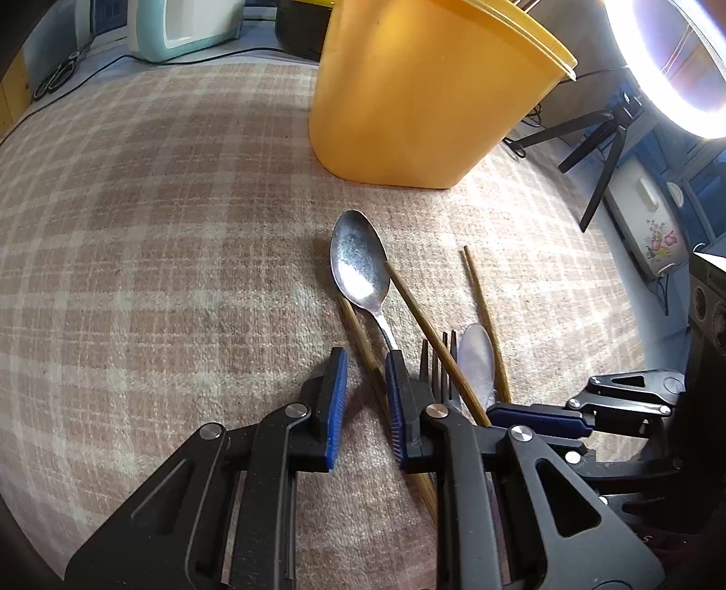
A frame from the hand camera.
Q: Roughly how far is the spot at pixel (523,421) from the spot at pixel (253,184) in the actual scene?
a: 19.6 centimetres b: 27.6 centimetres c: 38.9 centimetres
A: a
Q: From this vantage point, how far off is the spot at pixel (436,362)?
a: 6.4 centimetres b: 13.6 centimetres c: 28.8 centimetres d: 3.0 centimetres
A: b
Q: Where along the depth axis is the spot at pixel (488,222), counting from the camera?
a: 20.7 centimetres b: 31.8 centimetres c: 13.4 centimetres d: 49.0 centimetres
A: a
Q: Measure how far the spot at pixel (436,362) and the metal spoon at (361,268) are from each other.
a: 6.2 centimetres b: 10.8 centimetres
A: a
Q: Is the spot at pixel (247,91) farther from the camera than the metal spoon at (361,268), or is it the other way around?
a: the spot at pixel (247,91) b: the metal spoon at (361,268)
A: a
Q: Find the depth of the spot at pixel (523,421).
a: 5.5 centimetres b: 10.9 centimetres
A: b
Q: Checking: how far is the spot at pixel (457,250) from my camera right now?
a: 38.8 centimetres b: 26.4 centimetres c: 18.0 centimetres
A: c
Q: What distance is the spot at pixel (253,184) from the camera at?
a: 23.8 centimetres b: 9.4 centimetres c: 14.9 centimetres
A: c
